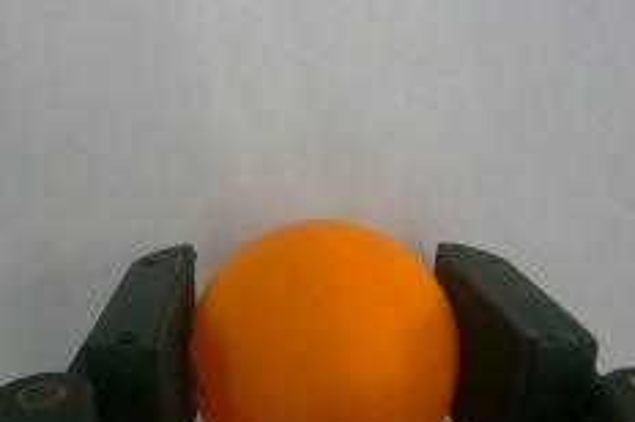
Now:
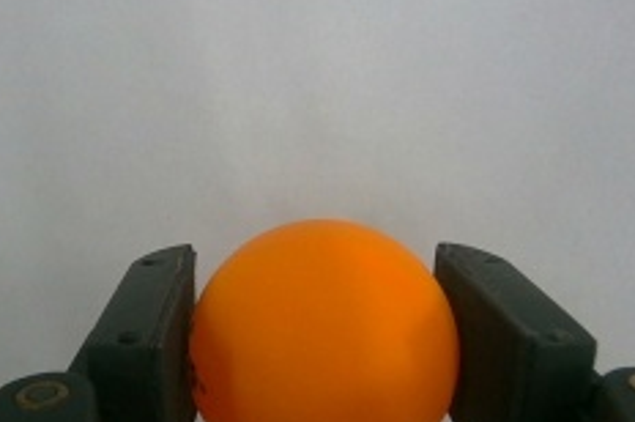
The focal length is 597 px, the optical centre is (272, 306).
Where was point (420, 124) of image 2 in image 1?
[429, 33]
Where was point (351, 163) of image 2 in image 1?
[349, 79]
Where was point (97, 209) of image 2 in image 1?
[41, 138]
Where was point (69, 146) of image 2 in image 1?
[5, 61]
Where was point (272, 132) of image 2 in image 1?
[253, 43]
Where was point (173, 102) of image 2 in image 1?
[133, 7]
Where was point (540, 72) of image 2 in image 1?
out of view
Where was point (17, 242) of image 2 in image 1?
out of view
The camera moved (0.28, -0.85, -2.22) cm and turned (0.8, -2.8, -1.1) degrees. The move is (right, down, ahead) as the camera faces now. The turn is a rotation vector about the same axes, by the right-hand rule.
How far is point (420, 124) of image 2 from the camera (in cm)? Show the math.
In image 1: (429, 33)
Lens distortion: small
Corrected for the turn = (429, 33) rotated by (-0.8, 2.8, 1.1) degrees = (465, 43)
Disparity in y = 43 - 124 = -81 px
Pixels from centre = 43 - 306 = -263 px
Depth = (focal length * move down - pixels from centre * move ahead) / disparity = (597 * (-0.85) - (-263) * (-2.22)) / (-81) = (-507.45 - 583.86) / (-81) = -1091.31 / (-81) = 13.5 cm
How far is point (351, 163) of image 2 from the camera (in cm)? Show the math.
In image 1: (349, 79)
Lens distortion: small
Corrected for the turn = (349, 79) rotated by (-0.8, 2.8, 1.1) degrees = (383, 89)
Disparity in y = 89 - 163 = -74 px
Pixels from centre = 89 - 306 = -217 px
Depth = (focal length * move down - pixels from centre * move ahead) / disparity = (597 * (-0.85) - (-217) * (-2.22)) / (-74) = (-507.45 - 481.74) / (-74) = -989.19 / (-74) = 13.4 cm
